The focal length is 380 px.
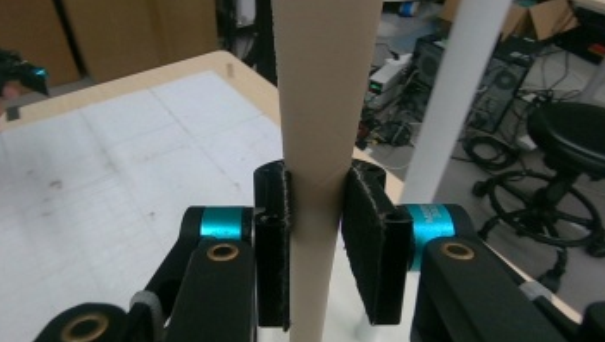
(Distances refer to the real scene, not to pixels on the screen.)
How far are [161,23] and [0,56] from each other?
1682 mm

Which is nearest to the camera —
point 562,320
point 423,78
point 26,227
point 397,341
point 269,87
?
point 562,320

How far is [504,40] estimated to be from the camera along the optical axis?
168.8 cm

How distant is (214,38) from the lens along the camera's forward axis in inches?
84.99

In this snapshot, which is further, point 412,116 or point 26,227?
point 412,116

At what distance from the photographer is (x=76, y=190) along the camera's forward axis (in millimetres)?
492

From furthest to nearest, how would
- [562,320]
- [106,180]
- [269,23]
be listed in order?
[269,23], [106,180], [562,320]

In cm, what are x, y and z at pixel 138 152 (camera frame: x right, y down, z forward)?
(-25.1, -2.8, 55.7)

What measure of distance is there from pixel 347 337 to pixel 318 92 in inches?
12.88

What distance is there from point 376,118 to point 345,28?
1733mm

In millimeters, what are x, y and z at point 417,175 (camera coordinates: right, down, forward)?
(66, 3, 221)

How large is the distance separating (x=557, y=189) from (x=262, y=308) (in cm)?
129.3

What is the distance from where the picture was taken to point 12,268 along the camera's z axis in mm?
400

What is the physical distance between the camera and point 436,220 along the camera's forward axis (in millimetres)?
83

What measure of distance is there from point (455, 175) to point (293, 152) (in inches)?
62.85

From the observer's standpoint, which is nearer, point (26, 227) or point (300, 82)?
point (300, 82)

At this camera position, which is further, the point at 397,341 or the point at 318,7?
the point at 397,341

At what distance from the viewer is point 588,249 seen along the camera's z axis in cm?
130.3

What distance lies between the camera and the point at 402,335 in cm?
35.8

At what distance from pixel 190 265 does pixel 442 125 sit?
6.48 inches

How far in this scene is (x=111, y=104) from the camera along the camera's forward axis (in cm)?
64.7

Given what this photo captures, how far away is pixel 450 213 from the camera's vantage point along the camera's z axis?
0.086m

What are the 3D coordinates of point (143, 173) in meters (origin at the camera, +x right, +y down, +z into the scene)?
(-0.229, 0.004, 0.524)
